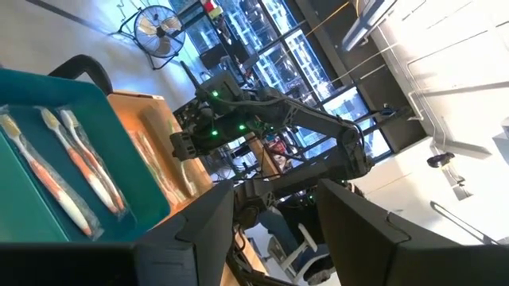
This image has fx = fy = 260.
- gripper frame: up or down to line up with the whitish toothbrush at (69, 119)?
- Go down.
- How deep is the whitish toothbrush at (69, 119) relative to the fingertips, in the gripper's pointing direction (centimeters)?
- Roughly 30.1 centimeters ahead of the tips.
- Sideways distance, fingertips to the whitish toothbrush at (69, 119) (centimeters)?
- About 31.0 centimeters left, I think.
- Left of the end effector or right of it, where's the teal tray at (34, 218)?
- It's left for the teal tray at (34, 218).
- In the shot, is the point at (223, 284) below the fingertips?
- Yes.
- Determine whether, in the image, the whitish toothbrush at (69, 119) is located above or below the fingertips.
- The whitish toothbrush at (69, 119) appears above the fingertips in the image.
